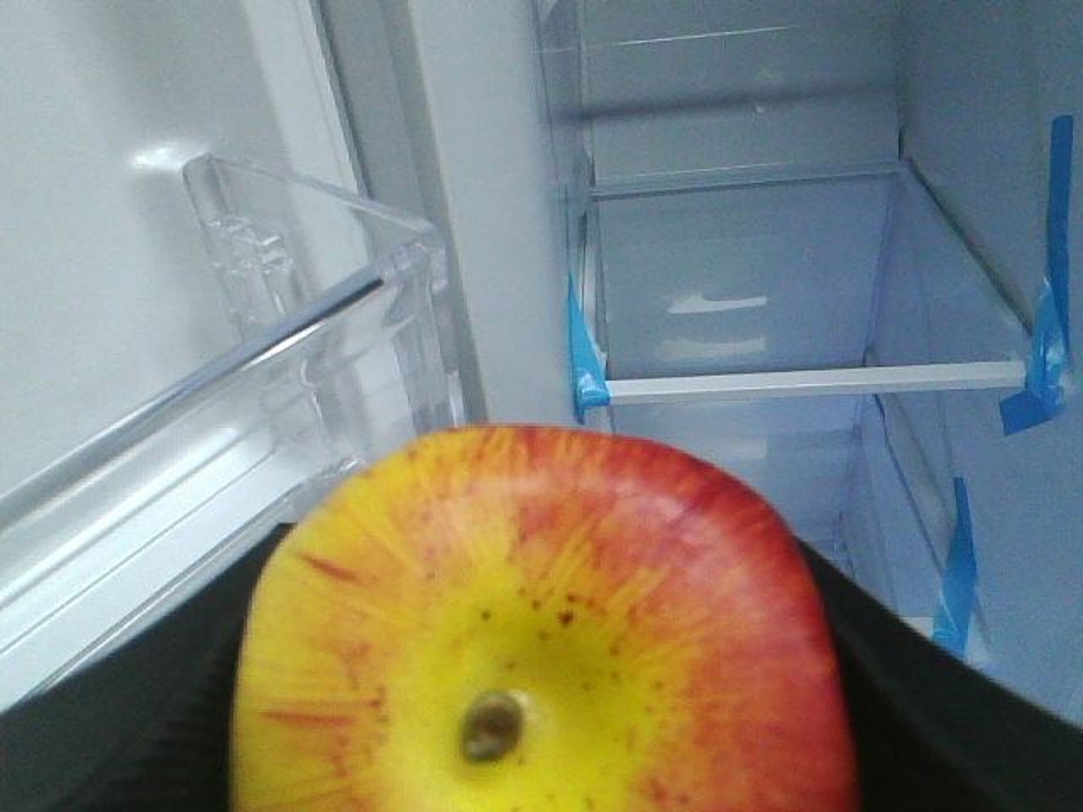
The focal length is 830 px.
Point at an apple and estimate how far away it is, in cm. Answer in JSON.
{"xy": [542, 626], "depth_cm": 8.2}
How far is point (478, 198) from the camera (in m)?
0.238
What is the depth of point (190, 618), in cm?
8.8
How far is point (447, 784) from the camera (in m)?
0.076
